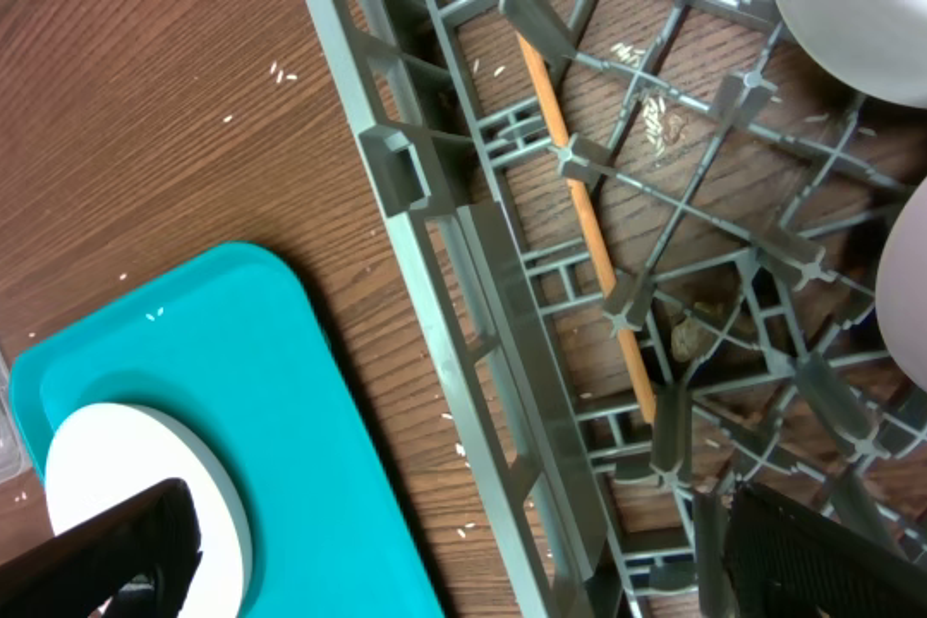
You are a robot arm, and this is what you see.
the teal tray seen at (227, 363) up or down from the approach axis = down
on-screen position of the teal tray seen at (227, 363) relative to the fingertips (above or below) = above
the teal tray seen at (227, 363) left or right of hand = left
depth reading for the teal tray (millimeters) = 357
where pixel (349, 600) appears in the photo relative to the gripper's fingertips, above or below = below
